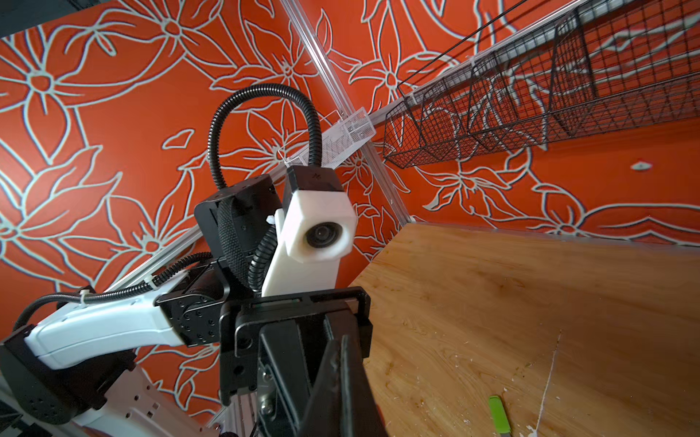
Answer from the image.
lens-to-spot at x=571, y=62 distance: 15 inches
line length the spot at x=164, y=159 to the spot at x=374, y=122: 23 inches
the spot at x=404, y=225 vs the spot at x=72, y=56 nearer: the spot at x=72, y=56
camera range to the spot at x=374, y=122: 30 inches
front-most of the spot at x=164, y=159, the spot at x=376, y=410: the spot at x=376, y=410
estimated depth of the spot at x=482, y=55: 18 inches
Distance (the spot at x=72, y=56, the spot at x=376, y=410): 34 inches
